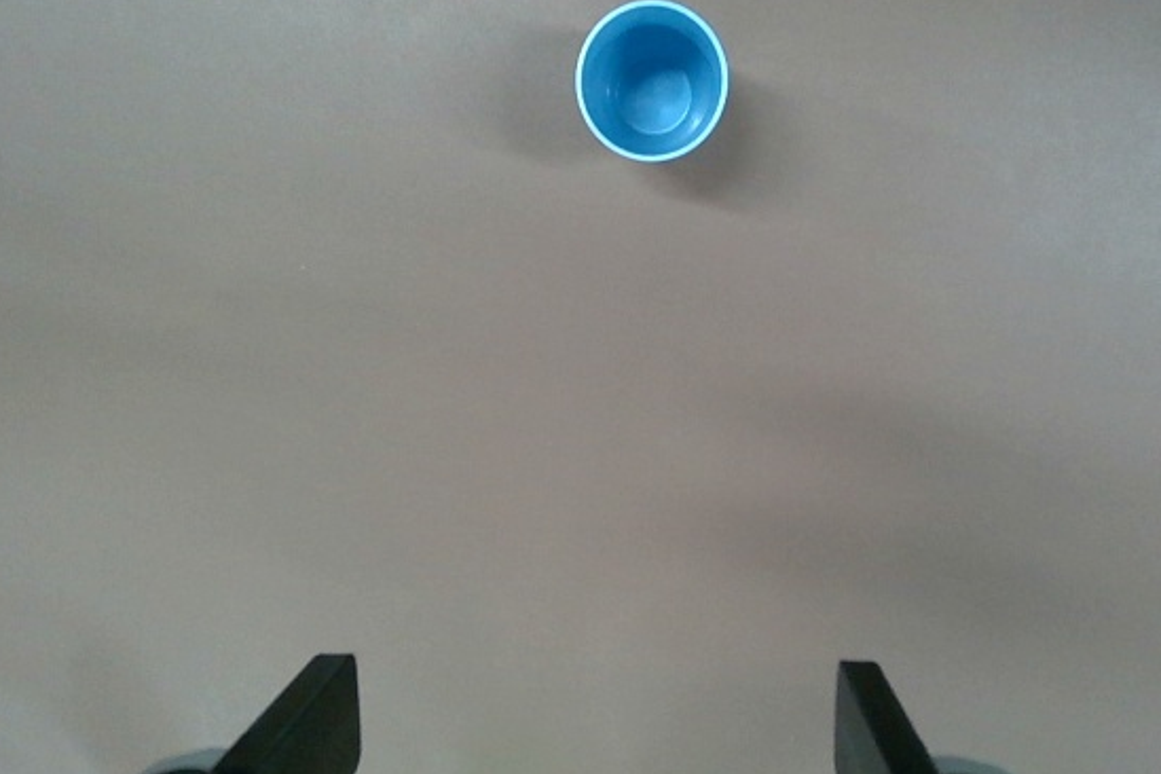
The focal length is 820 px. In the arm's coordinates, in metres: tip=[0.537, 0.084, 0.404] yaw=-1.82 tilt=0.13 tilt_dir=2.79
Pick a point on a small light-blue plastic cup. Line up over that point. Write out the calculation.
Small light-blue plastic cup: at (650, 79)
Going straight down, the gripper lands at: (643, 324)
Offset right in the image ≈ 0.008 m
Offset up in the image ≈ 0.157 m
Image right, in the arm's axes = (cos(yaw), sin(yaw)) = (cos(-1.82), sin(-1.82)) = (-0.247, -0.969)
Image up, in the arm's axes = (-sin(yaw), cos(yaw)) = (0.969, -0.247)
Move = offset right · image right + offset up · image up = 0.008 · (-0.247, -0.969) + 0.157 · (0.969, -0.247) = (0.150, -0.047) m
Target = tip + move = (0.537, 0.084) + (0.150, -0.047) = (0.687, 0.037) m
Length of the move = √(0.150² + (-0.047)²) = 0.157 m
Lined up before the move (within 0.02 m)? 0.157 ≥ 0.02, so no
